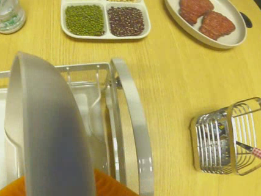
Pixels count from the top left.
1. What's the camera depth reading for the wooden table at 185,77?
About 33.5 cm from the camera.
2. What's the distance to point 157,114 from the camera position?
30.6 cm from the camera.
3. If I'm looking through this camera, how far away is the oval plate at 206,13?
Its depth is about 37.5 cm.
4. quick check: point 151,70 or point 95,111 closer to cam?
Point 95,111 sits closer.
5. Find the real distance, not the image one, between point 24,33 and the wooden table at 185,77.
Close to 29.3 cm.
